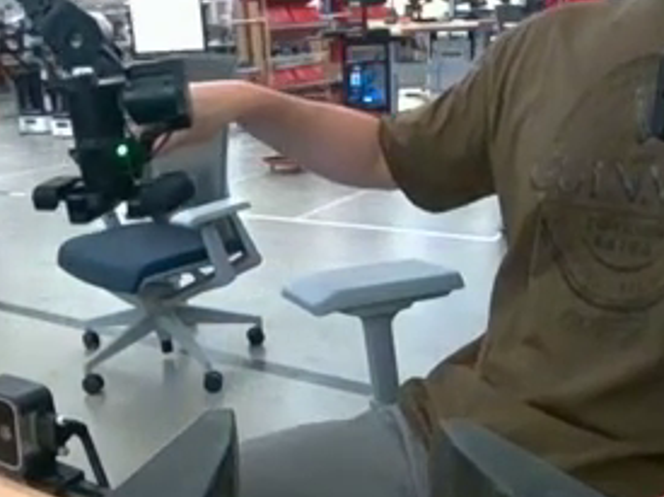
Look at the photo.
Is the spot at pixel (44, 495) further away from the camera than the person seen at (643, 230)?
No.
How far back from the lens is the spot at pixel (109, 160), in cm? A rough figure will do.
69 centimeters.
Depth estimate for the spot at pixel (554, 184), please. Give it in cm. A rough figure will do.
61 centimeters.
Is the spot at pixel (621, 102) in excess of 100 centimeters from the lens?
No.
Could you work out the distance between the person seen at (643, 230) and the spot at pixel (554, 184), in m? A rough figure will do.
0.07 meters.
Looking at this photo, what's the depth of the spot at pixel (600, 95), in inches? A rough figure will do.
24 inches.
